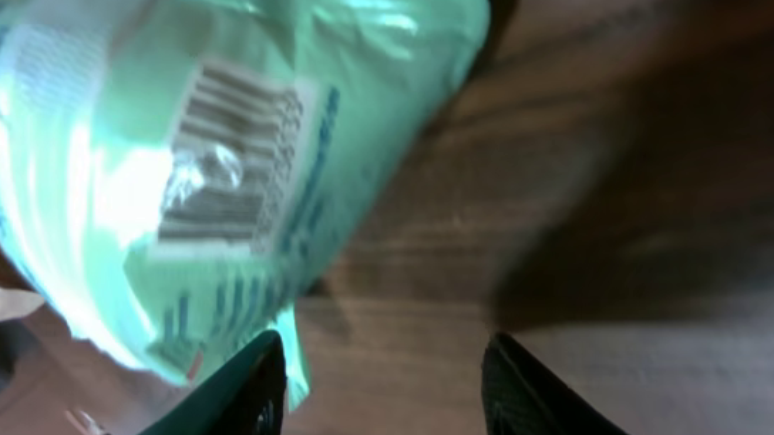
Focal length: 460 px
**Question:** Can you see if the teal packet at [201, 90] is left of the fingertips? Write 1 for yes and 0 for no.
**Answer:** 1

